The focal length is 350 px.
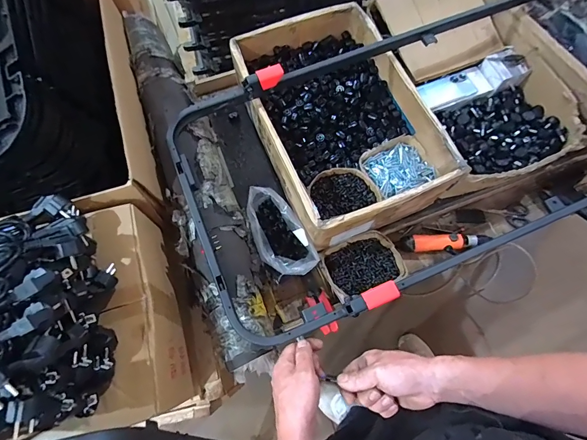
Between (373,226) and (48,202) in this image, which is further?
(373,226)

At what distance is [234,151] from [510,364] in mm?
740

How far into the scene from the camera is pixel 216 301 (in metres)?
0.612

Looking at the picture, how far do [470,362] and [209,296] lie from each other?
41.2 centimetres

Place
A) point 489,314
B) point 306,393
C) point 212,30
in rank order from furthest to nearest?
point 212,30 > point 489,314 > point 306,393

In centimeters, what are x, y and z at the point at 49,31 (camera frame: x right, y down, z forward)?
(-43.6, -33.8, 59.2)

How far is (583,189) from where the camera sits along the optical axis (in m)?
0.971

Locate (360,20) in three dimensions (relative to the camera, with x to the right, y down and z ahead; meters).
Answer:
(0.168, -0.503, 0.863)

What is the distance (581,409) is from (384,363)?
21.6cm

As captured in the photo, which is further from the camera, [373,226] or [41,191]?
[373,226]

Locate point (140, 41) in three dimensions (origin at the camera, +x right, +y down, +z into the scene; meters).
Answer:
(-0.367, -0.428, 0.803)

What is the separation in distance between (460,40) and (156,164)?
83.7 centimetres

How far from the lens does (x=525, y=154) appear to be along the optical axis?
2.774ft

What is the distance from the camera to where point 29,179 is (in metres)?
0.545

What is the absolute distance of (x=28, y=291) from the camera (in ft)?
1.359

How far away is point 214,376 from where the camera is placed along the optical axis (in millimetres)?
746

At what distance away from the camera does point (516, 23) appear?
0.907m

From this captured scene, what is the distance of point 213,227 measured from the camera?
652 millimetres

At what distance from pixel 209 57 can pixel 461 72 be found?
1.187 metres

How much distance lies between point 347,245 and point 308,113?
0.345m

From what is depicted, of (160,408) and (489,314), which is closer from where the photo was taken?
(160,408)

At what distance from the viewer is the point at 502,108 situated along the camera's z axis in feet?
2.974

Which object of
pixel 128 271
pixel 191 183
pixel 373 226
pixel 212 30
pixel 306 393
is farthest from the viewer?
pixel 212 30
